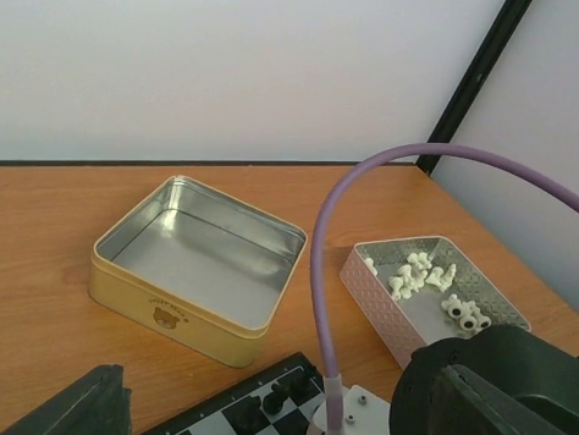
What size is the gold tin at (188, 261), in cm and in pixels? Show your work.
True size: about 19.5 cm
Edge pixels: (113, 227), (277, 302)
Size in pixels = sqrt((277 - 113)^2 + (302 - 227)^2) = 180 px
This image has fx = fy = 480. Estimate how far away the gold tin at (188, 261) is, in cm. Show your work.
Depth = focal length * true size / size in pixels = 480 * 19.5 / 180 = 52.0 cm
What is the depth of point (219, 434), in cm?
38.1
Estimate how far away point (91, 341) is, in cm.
43.2
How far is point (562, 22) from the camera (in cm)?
77.4
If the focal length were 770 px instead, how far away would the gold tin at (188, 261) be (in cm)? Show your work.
Depth = focal length * true size / size in pixels = 770 * 19.5 / 180 = 83.4 cm
